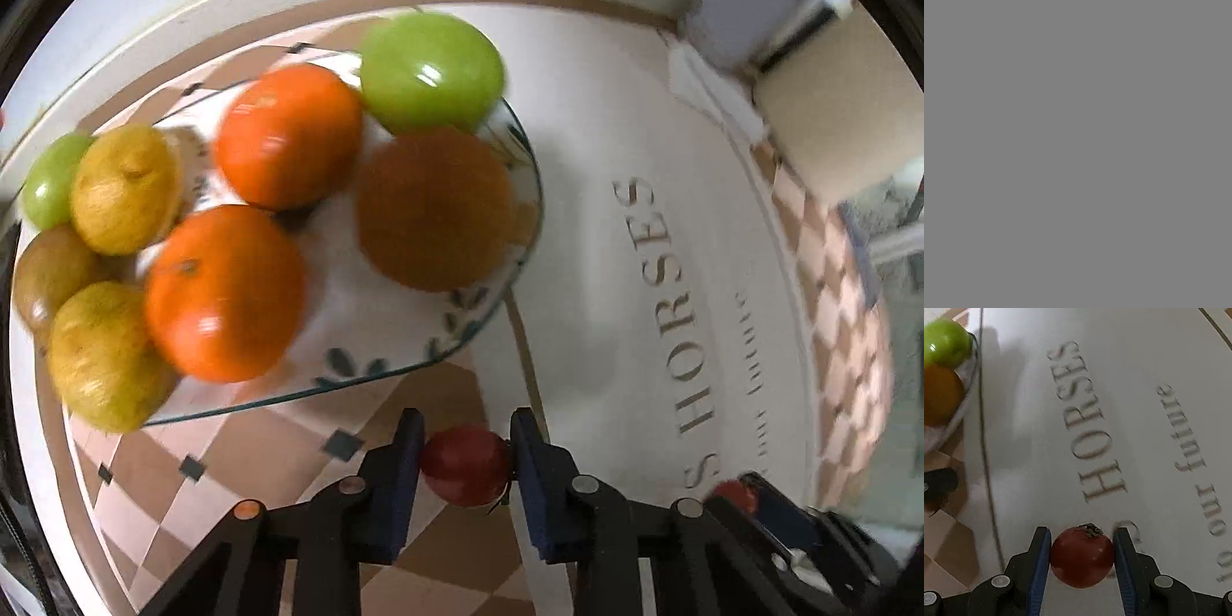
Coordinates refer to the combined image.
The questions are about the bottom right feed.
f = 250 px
Q1. How far away does the white mat at pixel (1143, 392) sit from the point where this was shot in millimeters? A rough figure will do.
A1. 175 millimeters.

Q2. the point at (976, 536) or the point at (1199, 480) nearer to camera
A2. The point at (1199, 480).

Q3. I need to know: is the point at (1147, 502) nearer the camera than the point at (1123, 358) is? True or false?
A3. True.

